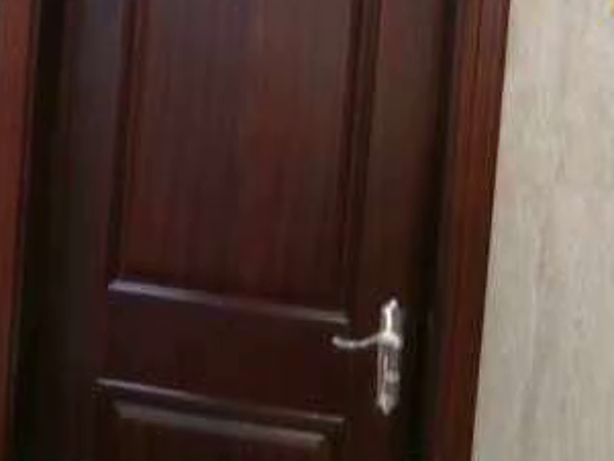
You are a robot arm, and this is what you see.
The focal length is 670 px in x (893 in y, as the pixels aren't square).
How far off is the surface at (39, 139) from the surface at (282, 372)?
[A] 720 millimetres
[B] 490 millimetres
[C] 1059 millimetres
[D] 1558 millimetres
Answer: B
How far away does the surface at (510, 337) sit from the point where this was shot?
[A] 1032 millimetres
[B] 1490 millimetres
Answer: A
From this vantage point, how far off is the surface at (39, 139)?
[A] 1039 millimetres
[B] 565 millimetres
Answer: A
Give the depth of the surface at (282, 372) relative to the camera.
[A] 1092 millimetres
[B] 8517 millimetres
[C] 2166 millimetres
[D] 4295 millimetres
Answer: A
